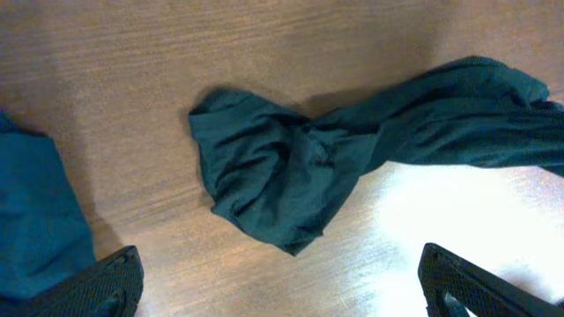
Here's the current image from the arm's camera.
(1) Robot, how far are your fingertips from the dark fabric at (471, 115)? [cm] Answer in JSON.
Solution: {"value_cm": 38.7}
